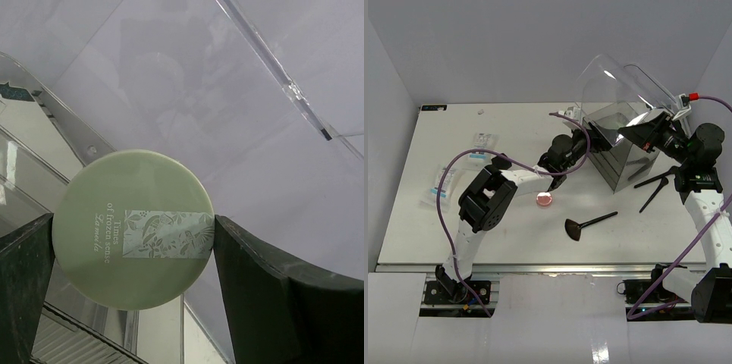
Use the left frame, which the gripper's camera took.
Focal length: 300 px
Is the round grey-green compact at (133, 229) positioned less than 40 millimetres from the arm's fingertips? Yes.
